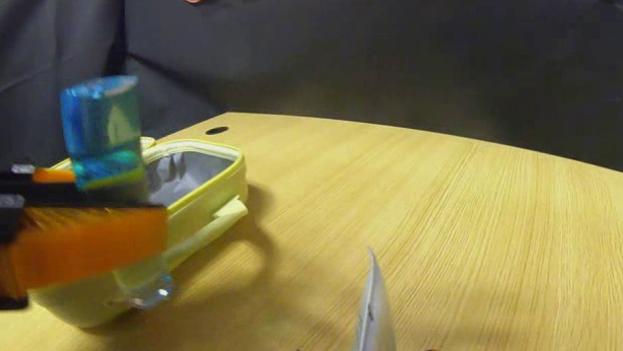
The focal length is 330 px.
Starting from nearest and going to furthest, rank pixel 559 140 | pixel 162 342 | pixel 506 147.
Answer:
pixel 162 342 → pixel 559 140 → pixel 506 147

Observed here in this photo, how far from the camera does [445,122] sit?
1.684ft

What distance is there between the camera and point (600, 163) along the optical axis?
0.364 metres

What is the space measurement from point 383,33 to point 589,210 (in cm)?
42.2

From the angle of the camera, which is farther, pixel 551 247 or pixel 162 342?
pixel 551 247

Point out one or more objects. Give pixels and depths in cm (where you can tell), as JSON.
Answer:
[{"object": "bench", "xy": [520, 250], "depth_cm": 25.4}, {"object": "tube", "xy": [371, 350]}]

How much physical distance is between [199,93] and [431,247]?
761mm

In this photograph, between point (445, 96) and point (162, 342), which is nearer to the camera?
point (162, 342)

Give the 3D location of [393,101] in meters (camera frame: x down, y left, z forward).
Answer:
(-0.151, -0.140, 0.553)

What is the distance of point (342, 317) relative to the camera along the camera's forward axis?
0.737 ft

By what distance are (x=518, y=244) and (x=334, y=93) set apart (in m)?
0.460

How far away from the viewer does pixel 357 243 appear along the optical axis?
303mm

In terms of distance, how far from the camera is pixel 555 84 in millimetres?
353

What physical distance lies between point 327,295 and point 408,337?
7.7 cm

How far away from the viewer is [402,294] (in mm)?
237

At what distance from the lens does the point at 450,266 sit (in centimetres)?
25.4

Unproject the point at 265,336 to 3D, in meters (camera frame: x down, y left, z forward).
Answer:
(0.135, 0.039, 0.217)

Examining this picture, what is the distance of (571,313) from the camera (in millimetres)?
174
